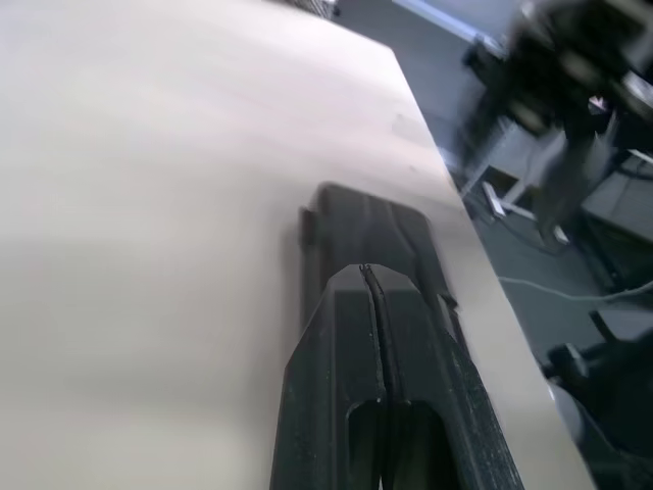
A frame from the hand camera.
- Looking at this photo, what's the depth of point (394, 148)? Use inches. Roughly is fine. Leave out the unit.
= 15
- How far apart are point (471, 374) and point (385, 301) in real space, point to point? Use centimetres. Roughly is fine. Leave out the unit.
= 2
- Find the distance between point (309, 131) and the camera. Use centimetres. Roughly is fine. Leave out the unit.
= 33
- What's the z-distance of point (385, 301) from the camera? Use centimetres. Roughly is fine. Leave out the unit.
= 7
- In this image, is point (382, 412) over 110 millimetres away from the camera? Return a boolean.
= false
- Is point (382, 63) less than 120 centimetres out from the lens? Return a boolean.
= true
